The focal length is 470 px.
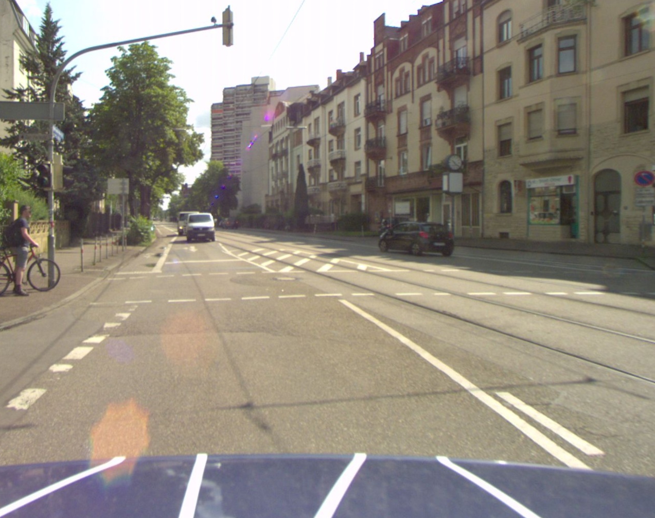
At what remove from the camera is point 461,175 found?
96.5 ft

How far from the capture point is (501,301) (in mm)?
9805

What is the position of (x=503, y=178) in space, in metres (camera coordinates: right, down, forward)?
(10.09, -5.05, 32.42)

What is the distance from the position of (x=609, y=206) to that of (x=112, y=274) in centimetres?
2376

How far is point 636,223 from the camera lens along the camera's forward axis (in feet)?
82.6

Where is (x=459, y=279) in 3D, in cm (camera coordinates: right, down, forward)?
(297, 46, 1285)

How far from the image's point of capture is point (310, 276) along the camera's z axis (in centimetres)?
1266

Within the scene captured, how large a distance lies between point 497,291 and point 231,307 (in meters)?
5.85

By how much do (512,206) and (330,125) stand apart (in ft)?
101

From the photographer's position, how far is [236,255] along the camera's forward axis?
1958cm

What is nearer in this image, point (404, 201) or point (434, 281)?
point (434, 281)

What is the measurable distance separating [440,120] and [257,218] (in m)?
36.2

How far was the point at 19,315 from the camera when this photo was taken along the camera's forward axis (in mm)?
7256

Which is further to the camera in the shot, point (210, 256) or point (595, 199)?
point (595, 199)

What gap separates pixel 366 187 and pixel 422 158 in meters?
8.08

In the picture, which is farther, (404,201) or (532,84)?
(404,201)

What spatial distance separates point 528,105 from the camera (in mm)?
28566

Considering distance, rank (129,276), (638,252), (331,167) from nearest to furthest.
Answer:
1. (129,276)
2. (638,252)
3. (331,167)

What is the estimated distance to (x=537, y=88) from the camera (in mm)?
27979

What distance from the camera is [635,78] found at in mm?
24711

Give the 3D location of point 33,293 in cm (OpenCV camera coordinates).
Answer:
(-612, 77, 863)

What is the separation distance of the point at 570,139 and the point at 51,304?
26.3m

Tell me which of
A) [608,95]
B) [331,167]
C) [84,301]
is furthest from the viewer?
[331,167]
